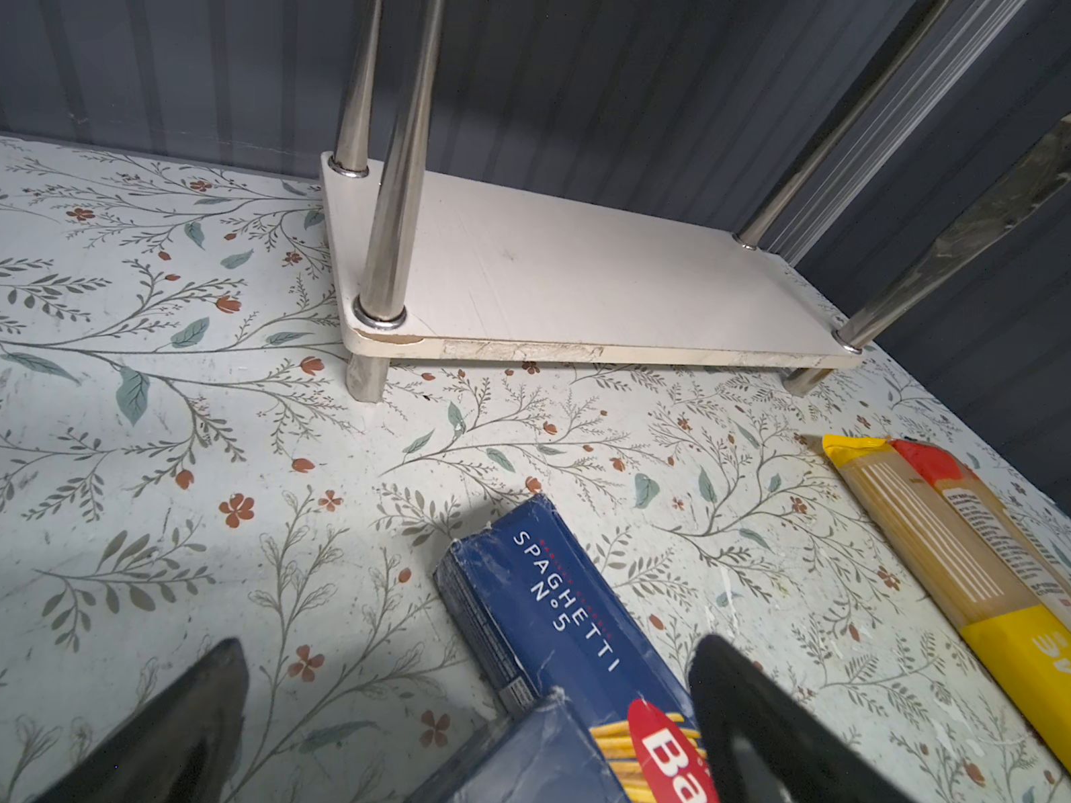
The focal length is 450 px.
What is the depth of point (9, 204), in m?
0.309
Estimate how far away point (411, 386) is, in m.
0.320
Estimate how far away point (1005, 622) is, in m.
0.316
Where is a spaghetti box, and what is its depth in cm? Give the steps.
Position in the image: (551, 631)
Opposite edges: (498, 694), (622, 606)
Size in the image = √((622 − 498)² + (694 − 606)²) = 152 px
Physical size ≈ 7.3 cm
Distance = focal length × physical size / size in the image = 450 × 7.3 / 152 = 21.6 cm
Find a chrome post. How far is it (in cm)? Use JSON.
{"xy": [349, 160], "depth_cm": 34.0}
